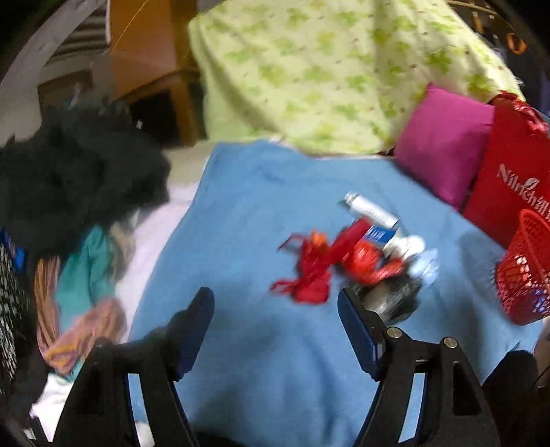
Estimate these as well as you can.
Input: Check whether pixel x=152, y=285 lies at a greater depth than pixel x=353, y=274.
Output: Yes
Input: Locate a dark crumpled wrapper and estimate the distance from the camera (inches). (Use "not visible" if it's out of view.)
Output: x=395, y=299, 9.5 inches
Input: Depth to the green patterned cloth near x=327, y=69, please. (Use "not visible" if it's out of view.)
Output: ~28.9 inches
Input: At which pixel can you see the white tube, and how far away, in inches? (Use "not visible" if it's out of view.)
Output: x=371, y=209, 16.3 inches
